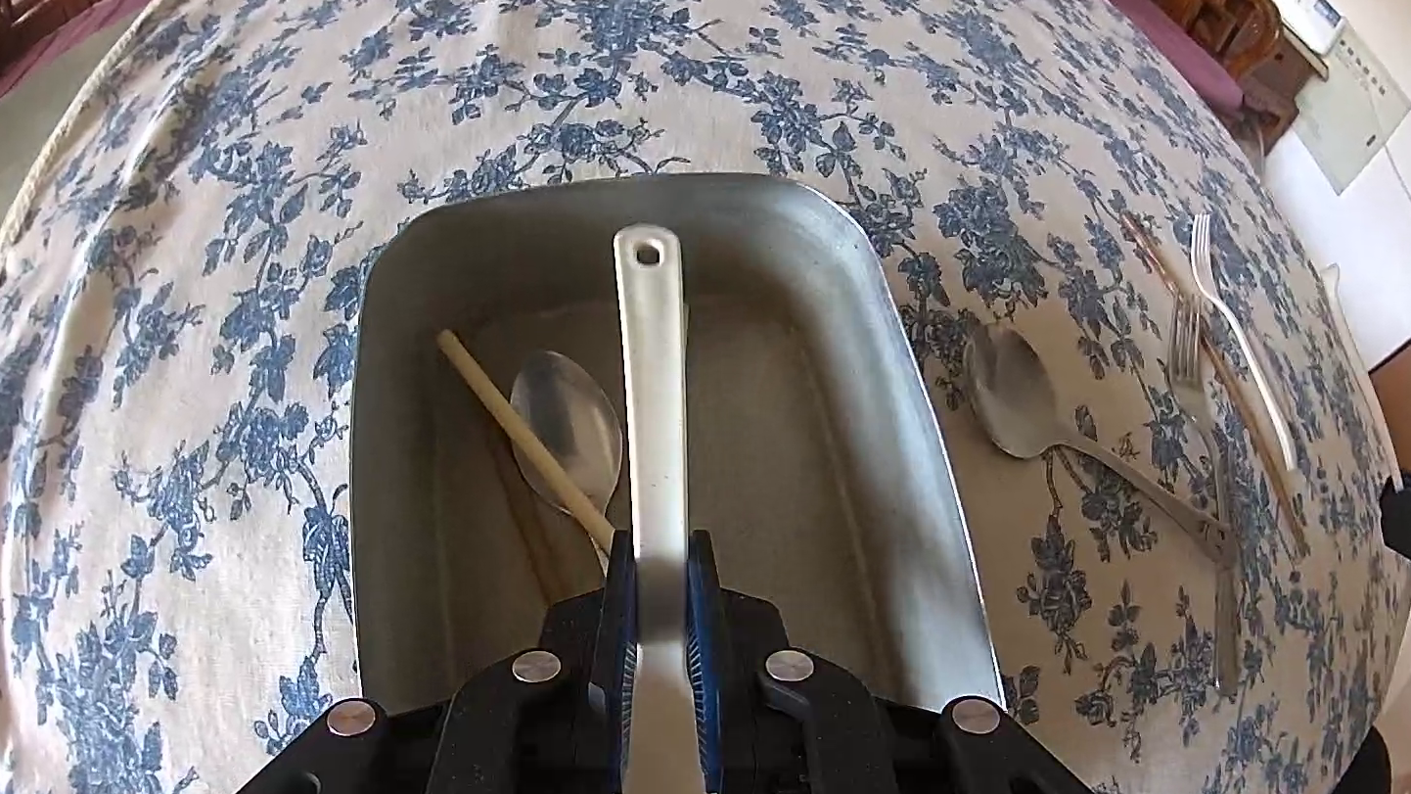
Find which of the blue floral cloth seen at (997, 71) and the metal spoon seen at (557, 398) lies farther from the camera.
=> The blue floral cloth.
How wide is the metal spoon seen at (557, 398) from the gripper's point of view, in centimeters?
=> Around 2.1 cm.
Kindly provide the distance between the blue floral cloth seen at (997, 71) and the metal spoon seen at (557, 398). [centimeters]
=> Around 32.8 cm.
